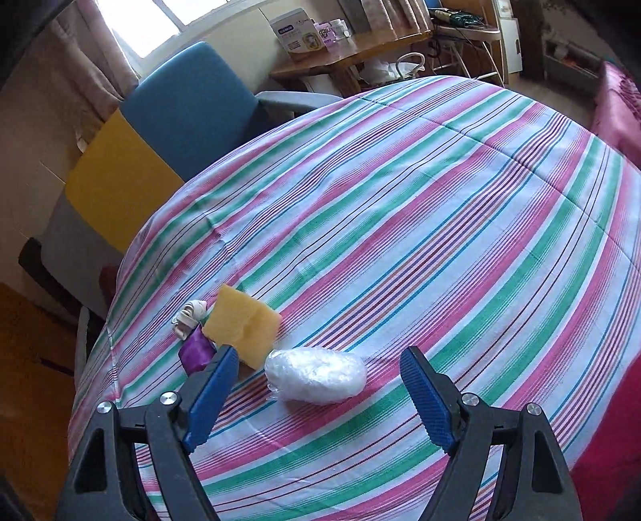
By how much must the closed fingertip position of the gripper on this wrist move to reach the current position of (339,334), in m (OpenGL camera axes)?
(0.015, -0.007, -0.067)

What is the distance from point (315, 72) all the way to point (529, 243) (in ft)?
2.553

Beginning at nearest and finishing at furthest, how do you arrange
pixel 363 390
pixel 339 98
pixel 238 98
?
pixel 363 390 → pixel 339 98 → pixel 238 98

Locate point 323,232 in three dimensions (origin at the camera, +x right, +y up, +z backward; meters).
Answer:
(0.005, 0.049, -0.251)

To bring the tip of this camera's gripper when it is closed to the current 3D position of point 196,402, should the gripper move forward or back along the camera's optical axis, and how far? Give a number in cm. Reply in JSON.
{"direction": "back", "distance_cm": 5.9}

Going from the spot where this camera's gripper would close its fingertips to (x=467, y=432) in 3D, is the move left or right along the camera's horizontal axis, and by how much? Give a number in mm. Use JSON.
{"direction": "right", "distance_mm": 44}

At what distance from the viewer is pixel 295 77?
2.210 ft

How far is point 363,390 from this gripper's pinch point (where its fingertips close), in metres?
0.066

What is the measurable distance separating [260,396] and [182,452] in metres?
0.162

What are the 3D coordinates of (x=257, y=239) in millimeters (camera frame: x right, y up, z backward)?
(-75, 50, -290)

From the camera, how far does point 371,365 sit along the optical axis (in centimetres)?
17.3

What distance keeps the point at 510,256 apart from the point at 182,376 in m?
0.361

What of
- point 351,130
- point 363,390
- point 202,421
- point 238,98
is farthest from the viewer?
point 238,98

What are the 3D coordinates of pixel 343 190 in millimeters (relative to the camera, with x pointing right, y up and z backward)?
(28, 102, -266)

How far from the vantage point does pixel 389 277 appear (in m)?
0.199

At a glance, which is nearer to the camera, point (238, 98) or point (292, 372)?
point (292, 372)

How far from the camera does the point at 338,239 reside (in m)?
0.239

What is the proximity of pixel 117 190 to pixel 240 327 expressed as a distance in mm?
842

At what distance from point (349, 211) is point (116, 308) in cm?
47.0

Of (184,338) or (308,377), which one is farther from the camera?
(184,338)

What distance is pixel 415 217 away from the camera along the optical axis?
0.694 feet

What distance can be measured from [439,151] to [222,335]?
0.990 feet

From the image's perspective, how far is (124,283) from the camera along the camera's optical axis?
351 millimetres

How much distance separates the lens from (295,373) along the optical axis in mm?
155

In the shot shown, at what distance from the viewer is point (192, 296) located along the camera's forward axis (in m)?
0.298

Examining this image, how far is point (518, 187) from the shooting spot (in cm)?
17.4
